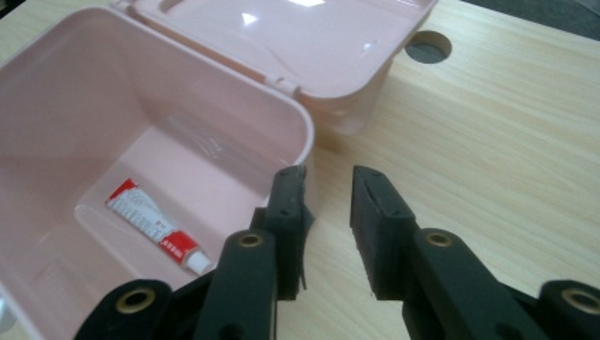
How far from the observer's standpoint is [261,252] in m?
0.066

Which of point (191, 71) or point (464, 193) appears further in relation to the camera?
point (464, 193)

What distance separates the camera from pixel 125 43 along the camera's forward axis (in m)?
0.239

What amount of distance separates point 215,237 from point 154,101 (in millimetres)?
147

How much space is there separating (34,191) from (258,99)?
22.0cm

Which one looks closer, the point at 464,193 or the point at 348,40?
the point at 348,40

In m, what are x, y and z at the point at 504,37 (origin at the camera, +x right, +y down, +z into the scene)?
(0.217, -0.140, 0.323)

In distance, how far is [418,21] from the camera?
20.3 centimetres

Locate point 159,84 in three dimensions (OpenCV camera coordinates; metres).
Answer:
(-0.123, -0.075, 0.268)

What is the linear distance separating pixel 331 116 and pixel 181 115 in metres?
0.188

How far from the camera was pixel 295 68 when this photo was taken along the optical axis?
0.221 m

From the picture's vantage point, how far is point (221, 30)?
242 millimetres

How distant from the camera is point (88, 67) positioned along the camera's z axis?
245 millimetres

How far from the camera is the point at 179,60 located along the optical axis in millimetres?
213

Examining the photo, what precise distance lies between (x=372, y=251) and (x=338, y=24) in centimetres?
21.2

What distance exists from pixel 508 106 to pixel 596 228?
0.122m

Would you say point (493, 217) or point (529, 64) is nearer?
point (493, 217)

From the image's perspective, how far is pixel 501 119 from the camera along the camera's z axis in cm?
28.5

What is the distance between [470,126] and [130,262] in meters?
0.328

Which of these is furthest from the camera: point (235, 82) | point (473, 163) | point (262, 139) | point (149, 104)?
point (149, 104)

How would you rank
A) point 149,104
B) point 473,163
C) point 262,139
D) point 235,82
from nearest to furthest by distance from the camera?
point 235,82, point 262,139, point 473,163, point 149,104

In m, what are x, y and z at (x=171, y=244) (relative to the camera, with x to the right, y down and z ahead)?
(-0.103, 0.061, 0.248)

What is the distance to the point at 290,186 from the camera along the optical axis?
91mm
